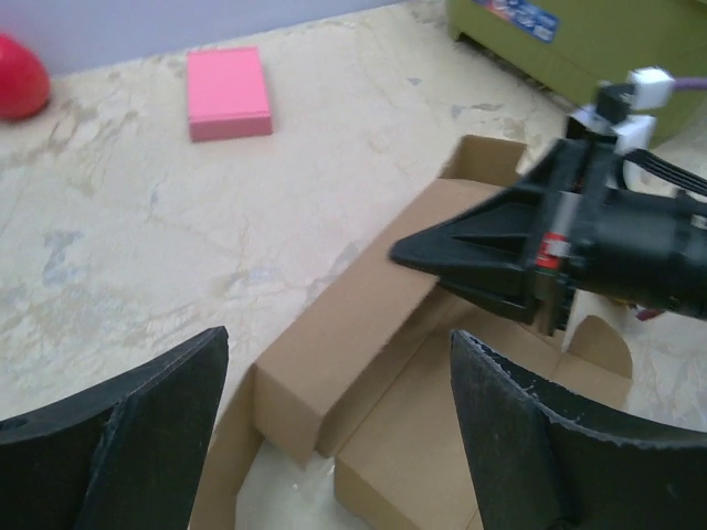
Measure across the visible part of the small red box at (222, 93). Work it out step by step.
Actual size: about 8.0 cm
Endpoints: (188, 97), (266, 90)
Size in pixels = sqrt((266 - 188)^2 + (97 - 90)^2) = 78 px
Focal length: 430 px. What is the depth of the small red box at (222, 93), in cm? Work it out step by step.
Depth = focal length * actual size / size in pixels = 430 * 8.0 / 78 = 44.1 cm
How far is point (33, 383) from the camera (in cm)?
29.5
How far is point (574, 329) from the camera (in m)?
0.348
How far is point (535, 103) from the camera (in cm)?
51.9
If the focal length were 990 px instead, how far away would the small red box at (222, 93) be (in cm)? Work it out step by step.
Depth = focal length * actual size / size in pixels = 990 * 8.0 / 78 = 101.5 cm
